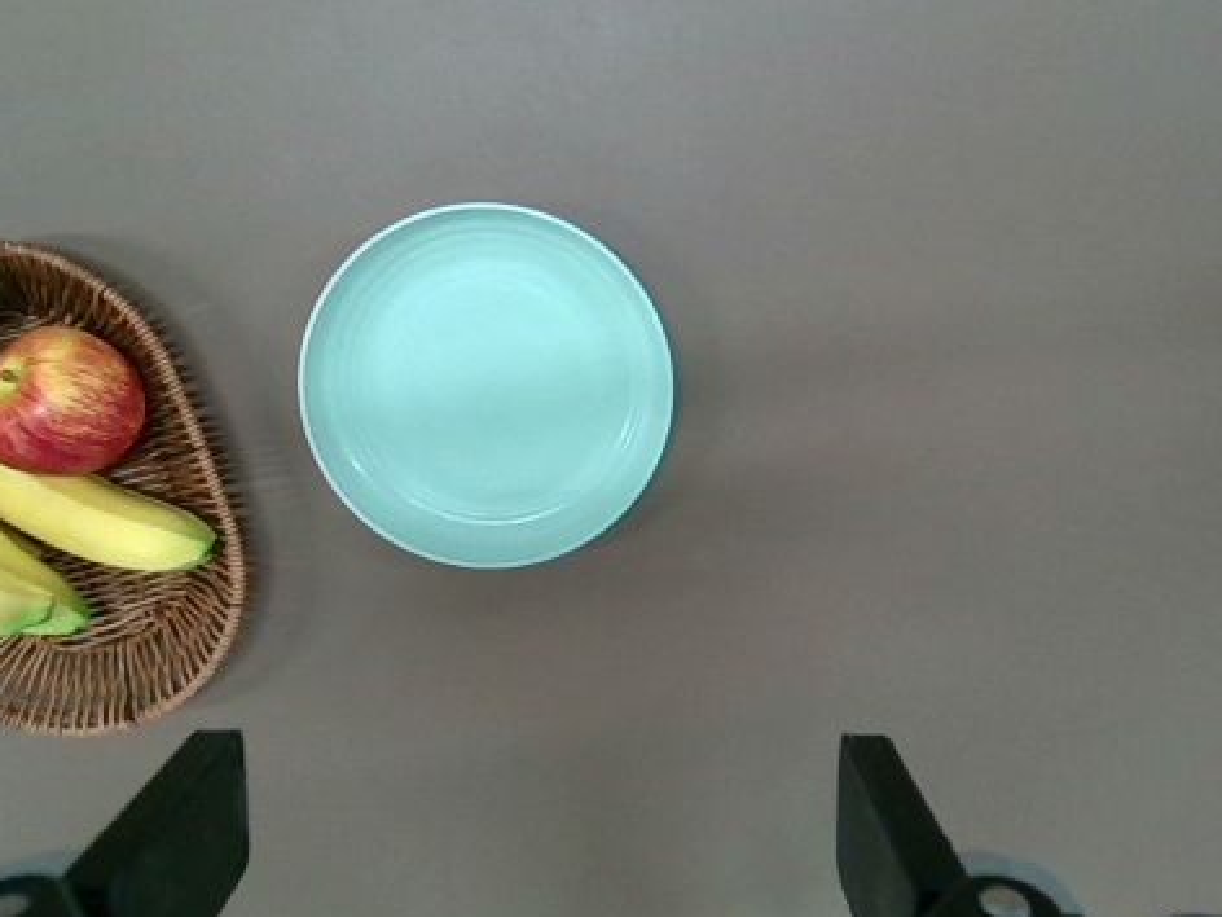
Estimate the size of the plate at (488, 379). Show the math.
Physical span ≈ 19.7 cm
Edge pixels: (299, 384), (671, 384)
Apparent span = 671 - 299 = 372 px
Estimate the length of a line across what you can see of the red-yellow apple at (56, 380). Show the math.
Physical span ≈ 7.1 cm
Edge pixels: (56, 327), (56, 472)
Apparent span = 472 - 327 = 145 px
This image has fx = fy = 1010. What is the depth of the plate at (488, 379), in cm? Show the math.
Distance = focal length * physical span / apparent span = 1010 * 19.7 / 372 = 53.5 cm
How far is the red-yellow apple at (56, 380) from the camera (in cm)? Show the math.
Distance = focal length * physical span / apparent span = 1010 * 7.1 / 145 = 49.5 cm
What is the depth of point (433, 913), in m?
0.627
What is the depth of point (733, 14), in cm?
51.7
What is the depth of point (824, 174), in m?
0.535
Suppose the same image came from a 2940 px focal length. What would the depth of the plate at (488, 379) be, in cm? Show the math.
Distance = focal length * physical span / apparent span = 2940 * 19.7 / 372 = 155.7 cm
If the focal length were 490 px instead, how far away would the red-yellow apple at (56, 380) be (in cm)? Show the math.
Distance = focal length * physical span / apparent span = 490 * 7.1 / 145 = 24.0 cm
